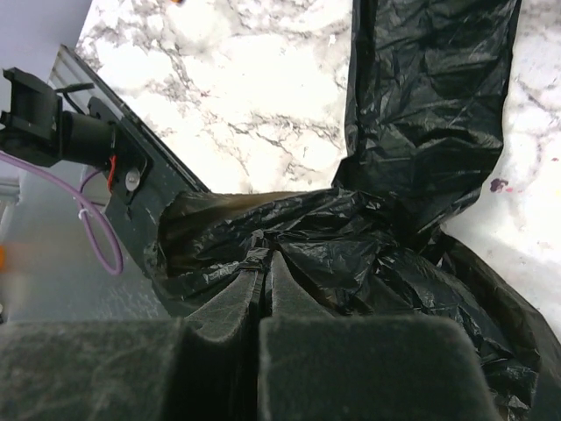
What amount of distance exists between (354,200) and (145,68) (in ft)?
1.24

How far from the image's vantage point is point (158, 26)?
0.43 meters

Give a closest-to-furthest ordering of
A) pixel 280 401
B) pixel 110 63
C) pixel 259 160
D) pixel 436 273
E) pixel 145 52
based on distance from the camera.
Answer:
pixel 280 401 → pixel 436 273 → pixel 259 160 → pixel 145 52 → pixel 110 63

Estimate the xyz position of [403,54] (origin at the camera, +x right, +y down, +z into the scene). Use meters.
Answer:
(0.086, -0.113, 0.244)

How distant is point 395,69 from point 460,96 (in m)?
0.05

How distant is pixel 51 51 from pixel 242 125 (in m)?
0.51

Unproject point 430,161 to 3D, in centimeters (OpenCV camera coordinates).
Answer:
(9.6, -3.3, 22.2)

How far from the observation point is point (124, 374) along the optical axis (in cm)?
3.1

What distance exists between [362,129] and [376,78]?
3.9 cm

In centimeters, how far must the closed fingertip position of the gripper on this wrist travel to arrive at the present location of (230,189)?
19.6

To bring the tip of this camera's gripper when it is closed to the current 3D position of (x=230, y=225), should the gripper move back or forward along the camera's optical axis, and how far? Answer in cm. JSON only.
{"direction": "forward", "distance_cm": 3.6}

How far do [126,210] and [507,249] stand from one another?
40.5cm

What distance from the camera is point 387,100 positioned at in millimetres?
248

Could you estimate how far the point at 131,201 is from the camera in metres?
0.43

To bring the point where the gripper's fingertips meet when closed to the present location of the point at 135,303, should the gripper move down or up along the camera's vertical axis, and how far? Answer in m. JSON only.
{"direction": "down", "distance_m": 0.090}

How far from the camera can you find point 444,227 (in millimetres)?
219

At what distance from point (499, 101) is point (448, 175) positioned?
53 millimetres

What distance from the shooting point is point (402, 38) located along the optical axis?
0.807ft

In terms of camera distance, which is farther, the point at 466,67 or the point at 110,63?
the point at 110,63

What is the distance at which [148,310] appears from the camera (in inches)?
15.54

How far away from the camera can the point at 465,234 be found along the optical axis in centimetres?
21.3

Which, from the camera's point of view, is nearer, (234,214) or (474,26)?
(234,214)

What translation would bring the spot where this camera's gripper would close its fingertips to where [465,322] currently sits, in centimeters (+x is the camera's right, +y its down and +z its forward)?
(9.7, 3.5, 2.1)

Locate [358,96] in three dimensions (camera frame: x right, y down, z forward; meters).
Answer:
(0.057, -0.087, 0.256)

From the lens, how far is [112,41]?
503 mm

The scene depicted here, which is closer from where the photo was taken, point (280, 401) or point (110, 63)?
point (280, 401)

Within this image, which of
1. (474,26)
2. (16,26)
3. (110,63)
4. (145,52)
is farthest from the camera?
(16,26)
